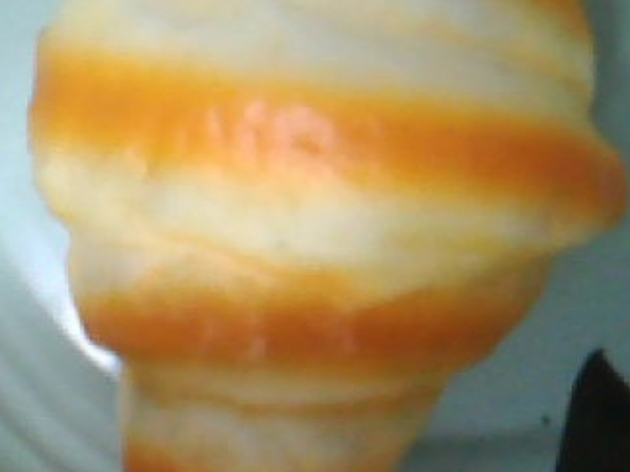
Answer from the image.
How far does the surface at column 281, row 414 lie from the point of view of this shot? (in cm) Just the number.
12.4

From the camera, how far is the surface at column 615, row 119? (in cm) Just the number.
15.5

Estimate the distance between the camera and the surface at column 447, row 260. (in cm) Just the number.
11.5

Depth reading at the surface at column 496, row 213? (in cm) Just the number.
11.3

